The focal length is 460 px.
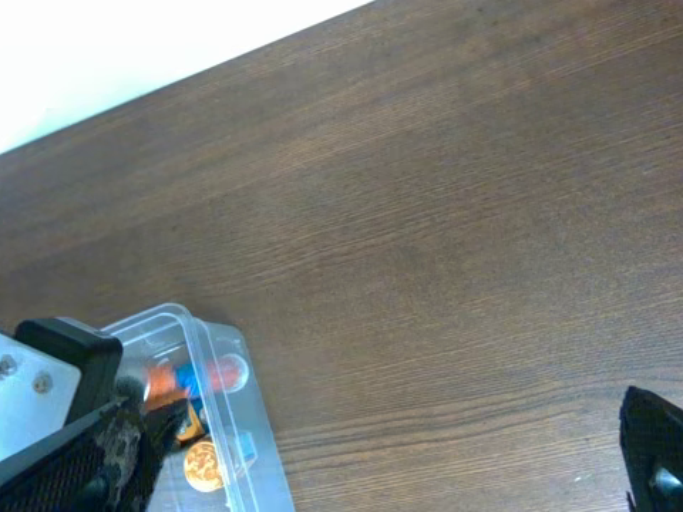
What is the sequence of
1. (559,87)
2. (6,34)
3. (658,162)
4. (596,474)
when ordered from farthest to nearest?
1. (6,34)
2. (559,87)
3. (658,162)
4. (596,474)

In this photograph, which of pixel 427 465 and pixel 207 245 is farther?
pixel 207 245

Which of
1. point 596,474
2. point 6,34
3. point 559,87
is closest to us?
point 596,474

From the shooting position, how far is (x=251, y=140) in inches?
18.61

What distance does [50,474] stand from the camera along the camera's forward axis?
0.226 ft

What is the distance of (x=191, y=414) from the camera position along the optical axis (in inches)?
15.08

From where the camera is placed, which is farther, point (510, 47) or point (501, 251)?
point (510, 47)

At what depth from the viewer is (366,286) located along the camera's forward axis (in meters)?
0.412

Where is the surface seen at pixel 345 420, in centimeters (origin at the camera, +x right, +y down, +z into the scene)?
(0.4, 14.1, 39.7)

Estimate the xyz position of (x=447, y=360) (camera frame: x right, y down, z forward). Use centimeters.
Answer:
(8.9, 8.7, 38.0)

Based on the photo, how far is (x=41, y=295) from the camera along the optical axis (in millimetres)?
514

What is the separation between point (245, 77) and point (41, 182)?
0.886ft

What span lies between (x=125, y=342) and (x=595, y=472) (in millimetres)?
381

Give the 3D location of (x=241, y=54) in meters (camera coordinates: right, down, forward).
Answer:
(-0.106, -0.215, 0.496)

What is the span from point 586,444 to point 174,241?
413mm

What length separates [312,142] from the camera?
0.452 meters

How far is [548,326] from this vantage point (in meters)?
0.362

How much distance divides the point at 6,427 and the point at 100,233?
0.334 meters

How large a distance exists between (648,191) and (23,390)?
0.430 metres

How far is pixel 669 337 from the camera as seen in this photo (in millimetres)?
336

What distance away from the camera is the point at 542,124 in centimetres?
39.2

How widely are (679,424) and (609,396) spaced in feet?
1.044
